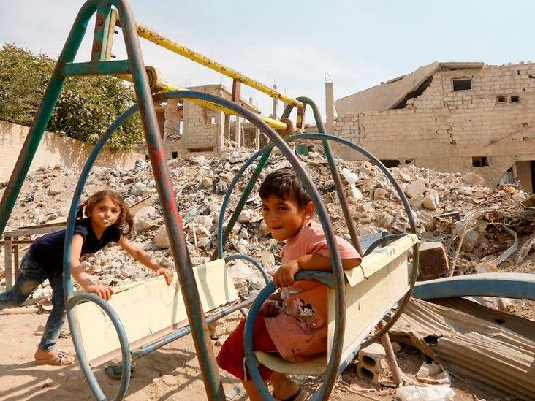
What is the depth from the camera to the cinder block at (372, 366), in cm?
240.0
